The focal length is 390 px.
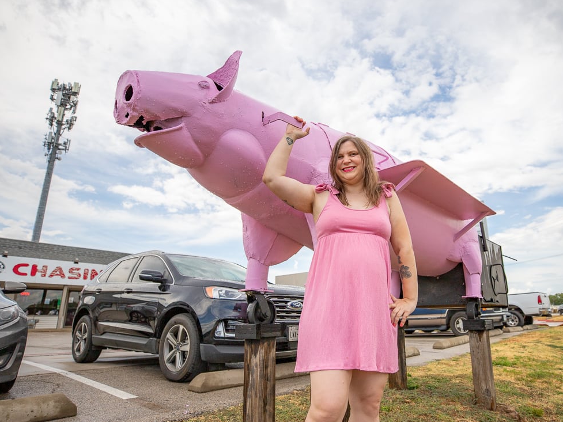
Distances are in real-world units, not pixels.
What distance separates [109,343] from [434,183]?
469cm

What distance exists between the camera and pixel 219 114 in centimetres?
217

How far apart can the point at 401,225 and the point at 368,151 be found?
0.41m

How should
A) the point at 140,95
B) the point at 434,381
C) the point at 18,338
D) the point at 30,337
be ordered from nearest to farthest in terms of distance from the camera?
the point at 140,95 → the point at 18,338 → the point at 434,381 → the point at 30,337

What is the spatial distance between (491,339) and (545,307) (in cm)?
871

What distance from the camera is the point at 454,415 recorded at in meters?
3.11

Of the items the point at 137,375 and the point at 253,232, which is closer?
the point at 253,232

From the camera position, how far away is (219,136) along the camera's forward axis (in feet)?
7.11

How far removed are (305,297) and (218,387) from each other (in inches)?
105

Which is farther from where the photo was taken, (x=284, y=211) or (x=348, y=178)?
(x=284, y=211)

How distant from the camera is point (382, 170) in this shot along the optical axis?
104 inches

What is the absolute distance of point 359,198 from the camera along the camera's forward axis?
1854 millimetres

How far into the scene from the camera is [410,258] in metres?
1.83

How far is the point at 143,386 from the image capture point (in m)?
4.26

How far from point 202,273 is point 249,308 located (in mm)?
2471

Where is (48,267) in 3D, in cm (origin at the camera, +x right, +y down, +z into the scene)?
(-989, 243, 1801)

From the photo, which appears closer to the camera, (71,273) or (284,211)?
(284,211)

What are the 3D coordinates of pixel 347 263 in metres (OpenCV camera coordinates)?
(0.29, 0.23, 1.64)

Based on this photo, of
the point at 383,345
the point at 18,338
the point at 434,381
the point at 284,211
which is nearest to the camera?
the point at 383,345

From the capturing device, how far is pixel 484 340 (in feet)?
11.4

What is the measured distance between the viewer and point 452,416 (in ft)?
10.1

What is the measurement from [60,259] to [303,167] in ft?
64.6

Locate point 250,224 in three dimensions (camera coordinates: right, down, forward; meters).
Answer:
(-0.20, 0.10, 2.77)
